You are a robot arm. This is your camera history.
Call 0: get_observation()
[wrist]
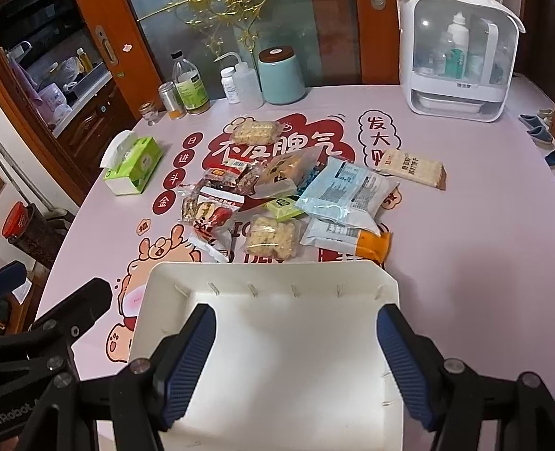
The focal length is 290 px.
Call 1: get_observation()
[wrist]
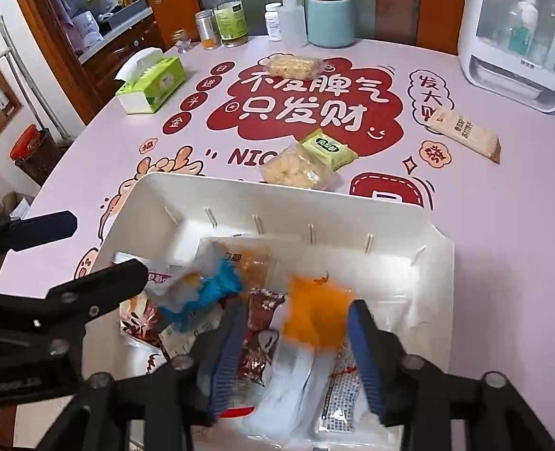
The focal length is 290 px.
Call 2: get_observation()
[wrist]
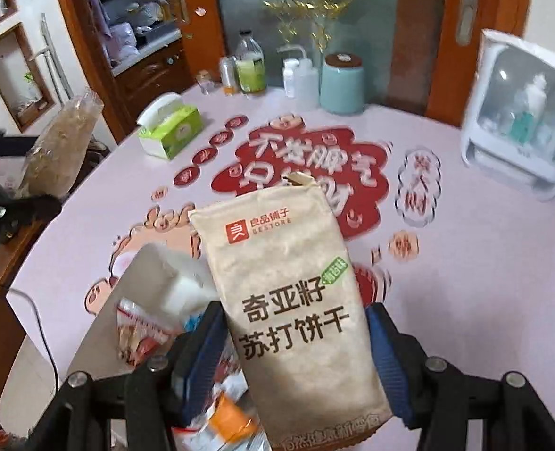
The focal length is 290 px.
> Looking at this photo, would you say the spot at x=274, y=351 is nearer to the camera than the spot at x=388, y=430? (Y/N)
Y
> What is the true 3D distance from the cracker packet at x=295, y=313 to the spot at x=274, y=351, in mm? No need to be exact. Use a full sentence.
The real-world distance between the cracker packet at x=295, y=313 and the spot at x=274, y=351 is approximately 17 mm.
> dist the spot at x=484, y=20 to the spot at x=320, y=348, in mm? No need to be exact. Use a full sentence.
The spot at x=320, y=348 lies at a distance from the spot at x=484, y=20 of about 705 mm.
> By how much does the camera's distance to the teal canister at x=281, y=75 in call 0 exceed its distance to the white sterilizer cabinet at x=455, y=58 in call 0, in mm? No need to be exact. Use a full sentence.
The depth of the teal canister at x=281, y=75 in call 0 exceeds that of the white sterilizer cabinet at x=455, y=58 in call 0 by 183 mm.
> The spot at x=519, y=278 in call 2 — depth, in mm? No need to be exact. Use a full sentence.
The scene depth at the spot at x=519, y=278 in call 2 is 350 mm.
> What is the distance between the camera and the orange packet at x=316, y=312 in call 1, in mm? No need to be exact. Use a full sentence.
The estimated depth of the orange packet at x=316, y=312 in call 1 from the camera is 181 mm.
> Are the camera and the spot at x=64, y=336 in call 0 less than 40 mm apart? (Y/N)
N
